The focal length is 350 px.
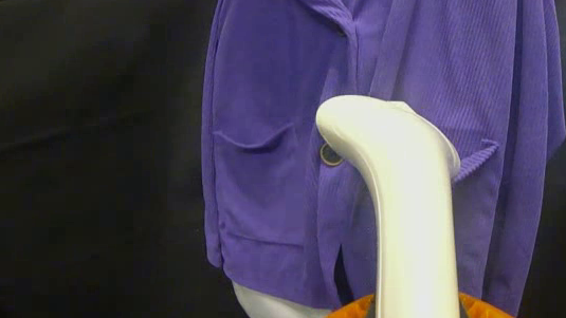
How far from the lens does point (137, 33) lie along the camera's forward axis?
79.8 centimetres

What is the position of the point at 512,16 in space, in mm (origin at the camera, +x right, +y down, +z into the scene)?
(156, -123, 190)

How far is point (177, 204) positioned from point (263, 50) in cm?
73.6

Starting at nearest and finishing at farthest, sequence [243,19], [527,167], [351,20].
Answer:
[527,167] < [351,20] < [243,19]

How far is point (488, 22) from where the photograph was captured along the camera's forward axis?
20.1cm

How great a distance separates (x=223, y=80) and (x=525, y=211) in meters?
0.343

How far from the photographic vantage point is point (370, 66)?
256mm

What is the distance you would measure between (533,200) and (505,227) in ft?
0.121

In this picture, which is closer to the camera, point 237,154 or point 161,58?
point 237,154

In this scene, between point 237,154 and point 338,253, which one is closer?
point 338,253

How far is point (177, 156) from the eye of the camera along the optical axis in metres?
0.957

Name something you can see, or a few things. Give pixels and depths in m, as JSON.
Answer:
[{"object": "purple jacket", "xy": [383, 71], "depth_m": 0.244}, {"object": "white garment steamer", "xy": [404, 250], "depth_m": 0.117}]

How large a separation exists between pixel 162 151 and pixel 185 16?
421 millimetres

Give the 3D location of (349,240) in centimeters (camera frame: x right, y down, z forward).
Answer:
(5.0, 7.4, 26.5)

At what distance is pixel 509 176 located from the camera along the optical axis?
23.0 centimetres

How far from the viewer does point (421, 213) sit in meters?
0.122

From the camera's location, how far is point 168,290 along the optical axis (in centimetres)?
94.8

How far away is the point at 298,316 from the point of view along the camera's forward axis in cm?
36.3
